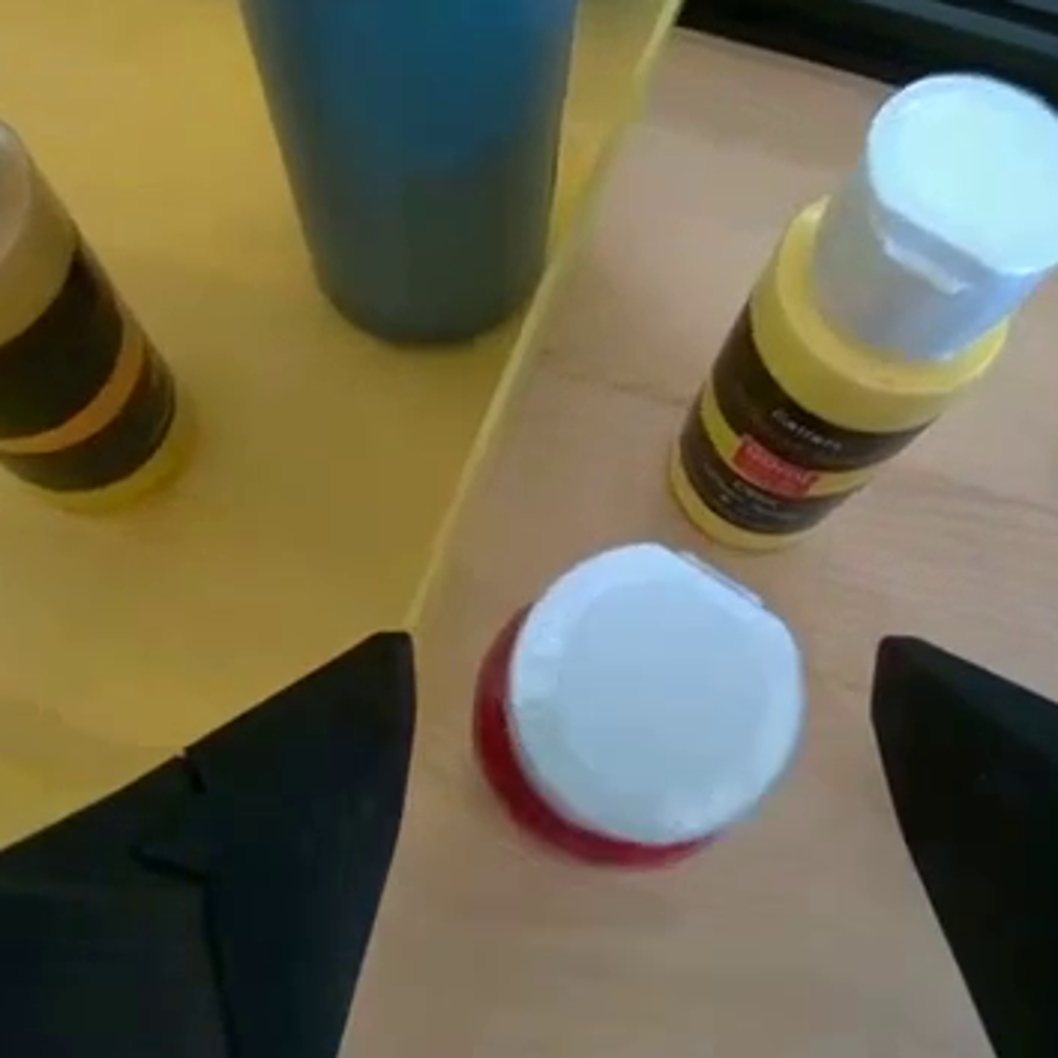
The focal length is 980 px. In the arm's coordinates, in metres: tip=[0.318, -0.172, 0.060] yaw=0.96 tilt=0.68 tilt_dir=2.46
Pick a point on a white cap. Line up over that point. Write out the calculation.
White cap: at (645, 699)
Going straight down, the gripper lands at: (659, 677)
Error right in the image ~ -0.005 m
Error up in the image ~ -0.006 m
Image right, in the arm's axes = (cos(yaw), sin(yaw)) = (cos(0.96), sin(0.96)) = (0.574, 0.819)
Image up, in the arm's axes = (-sin(yaw), cos(yaw)) = (-0.819, 0.574)
Move = error right * image right + error up * image up = -0.005 * (0.574, 0.819) + (-0.006) * (-0.819, 0.574) = (0.002, -0.008) m
Target = tip + move = (0.318, -0.172) + (0.002, -0.008) = (0.320, -0.180) m
Length of the move = sqrt(0.002**2 + (-0.008)**2) = 0.008 m
Lined up before the move (within 0.02 m)? 0.008 < 0.02, so yes
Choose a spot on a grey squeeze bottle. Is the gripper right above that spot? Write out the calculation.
Grey squeeze bottle: at (424, 130)
Going straight down, the gripper lands at: (659, 677)
Error right in the image ~ -0.031 m
Error up in the image ~ 0.079 m
Image right, in the arm's axes = (cos(yaw), sin(yaw)) = (cos(0.96), sin(0.96)) = (0.574, 0.819)
Image up, in the arm's axes = (-sin(yaw), cos(yaw)) = (-0.819, 0.574)
Move = error right * image right + error up * image up = -0.031 * (0.574, 0.819) + 0.079 * (-0.819, 0.574) = (-0.082, 0.020) m
Target = tip + move = (0.318, -0.172) + (-0.082, 0.020) = (0.236, -0.152) m
Length of the move = sqrt((-0.082)**2 + 0.020**2) = 0.084 m
Lined up (within 0.02 m)? 0.084 >= 0.02, so no
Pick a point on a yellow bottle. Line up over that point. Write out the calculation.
Yellow bottle: at (885, 313)
Going straight down, the gripper lands at: (659, 677)
Error right in the image ~ 0.028 m
Error up in the image ~ 0.043 m
Image right, in the arm's axes = (cos(yaw), sin(yaw)) = (cos(0.96), sin(0.96)) = (0.574, 0.819)
Image up, in the arm's axes = (-sin(yaw), cos(yaw)) = (-0.819, 0.574)
Move = error right * image right + error up * image up = 0.028 * (0.574, 0.819) + 0.043 * (-0.819, 0.574) = (-0.019, 0.048) m
Target = tip + move = (0.318, -0.172) + (-0.019, 0.048) = (0.299, -0.124) m
Length of the move = sqrt((-0.019)**2 + 0.048**2) = 0.052 m
Lined up before the move (within 0.02 m)? 0.052 >= 0.02, so no
